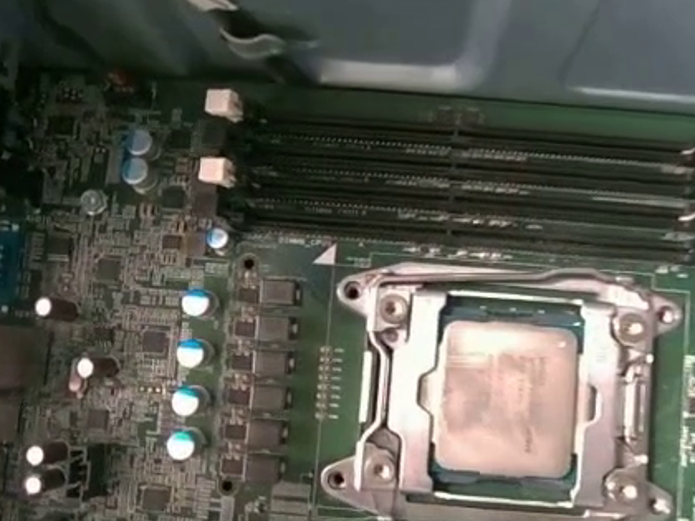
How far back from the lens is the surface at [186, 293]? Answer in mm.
About 202 mm

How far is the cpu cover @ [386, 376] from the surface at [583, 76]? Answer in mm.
About 103 mm

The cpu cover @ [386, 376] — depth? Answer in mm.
About 188 mm

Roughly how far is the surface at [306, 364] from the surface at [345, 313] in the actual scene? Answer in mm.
About 19 mm

